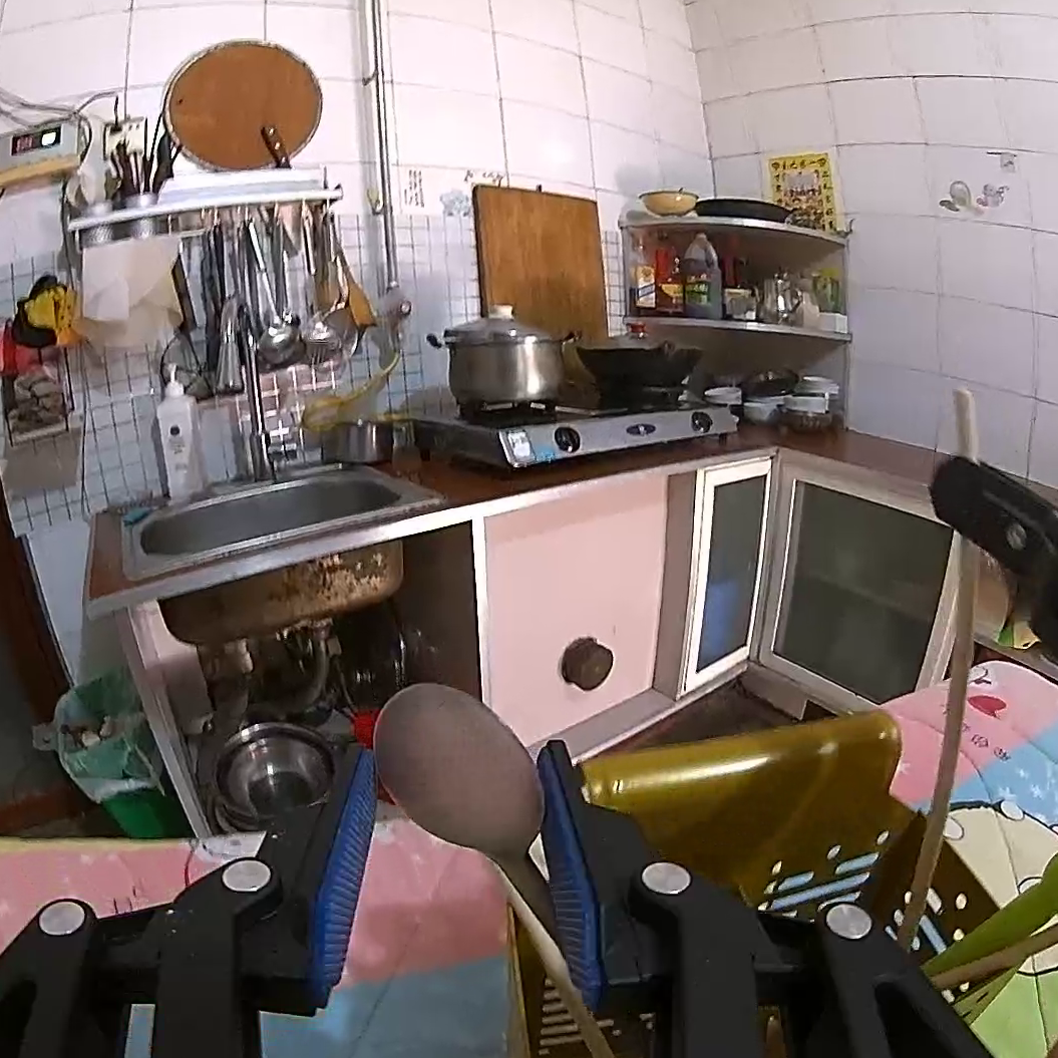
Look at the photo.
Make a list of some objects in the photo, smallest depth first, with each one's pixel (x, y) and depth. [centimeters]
1. green trash can: [105, 743]; 100.0 cm
2. metal sink: [250, 519]; 102.2 cm
3. gas stove: [517, 437]; 108.9 cm
4. metal bowl: [266, 771]; 113.8 cm
5. stainless steel pot: [496, 359]; 115.2 cm
6. white plastic bottle: [183, 466]; 120.0 cm
7. black frying pan: [627, 364]; 132.8 cm
8. stainless steel pot: [349, 441]; 134.9 cm
9. wooden cutting board: [539, 254]; 149.6 cm

